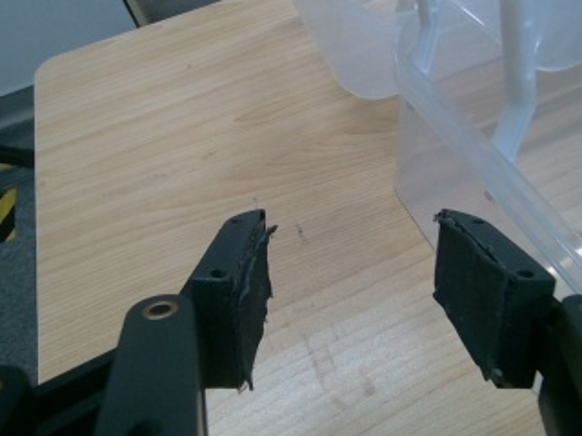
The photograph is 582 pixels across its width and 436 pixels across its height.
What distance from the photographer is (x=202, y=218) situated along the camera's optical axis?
10.68 inches

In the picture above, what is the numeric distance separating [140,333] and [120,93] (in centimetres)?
34.6

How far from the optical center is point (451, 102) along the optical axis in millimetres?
160

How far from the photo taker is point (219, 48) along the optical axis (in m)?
0.37

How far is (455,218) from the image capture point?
0.307 feet

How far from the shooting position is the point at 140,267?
0.26 meters

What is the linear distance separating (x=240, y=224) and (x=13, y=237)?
4.006 ft

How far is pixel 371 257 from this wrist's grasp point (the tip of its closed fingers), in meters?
0.13

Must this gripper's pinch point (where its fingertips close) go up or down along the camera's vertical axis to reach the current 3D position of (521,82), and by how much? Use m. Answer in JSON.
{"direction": "up", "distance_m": 0.054}

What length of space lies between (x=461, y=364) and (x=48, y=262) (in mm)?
265

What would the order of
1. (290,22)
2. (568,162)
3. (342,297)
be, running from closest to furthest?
(342,297), (568,162), (290,22)

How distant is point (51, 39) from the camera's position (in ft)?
4.05

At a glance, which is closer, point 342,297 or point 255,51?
point 342,297

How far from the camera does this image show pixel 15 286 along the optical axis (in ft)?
3.27

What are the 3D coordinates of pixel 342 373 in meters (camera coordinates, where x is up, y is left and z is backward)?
(-0.081, -0.027, -0.204)

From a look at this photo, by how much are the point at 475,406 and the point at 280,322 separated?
107mm

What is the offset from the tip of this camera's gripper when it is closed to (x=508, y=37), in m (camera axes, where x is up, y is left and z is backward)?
(0.067, -0.056, -0.013)

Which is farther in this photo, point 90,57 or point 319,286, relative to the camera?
point 90,57

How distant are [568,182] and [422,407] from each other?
0.557 feet

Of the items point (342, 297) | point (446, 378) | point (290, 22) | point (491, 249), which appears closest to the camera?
point (491, 249)

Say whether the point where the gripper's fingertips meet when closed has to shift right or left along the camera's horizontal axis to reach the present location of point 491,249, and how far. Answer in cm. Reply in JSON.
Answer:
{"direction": "right", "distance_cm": 2.6}

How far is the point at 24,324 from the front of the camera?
936mm

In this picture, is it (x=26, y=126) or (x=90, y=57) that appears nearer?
(x=90, y=57)

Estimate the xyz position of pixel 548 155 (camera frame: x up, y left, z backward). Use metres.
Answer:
(0.042, -0.173, -0.254)

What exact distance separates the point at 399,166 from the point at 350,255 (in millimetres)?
62

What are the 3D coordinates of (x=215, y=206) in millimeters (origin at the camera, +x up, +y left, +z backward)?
(8, 52, -276)

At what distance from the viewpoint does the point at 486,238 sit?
84mm
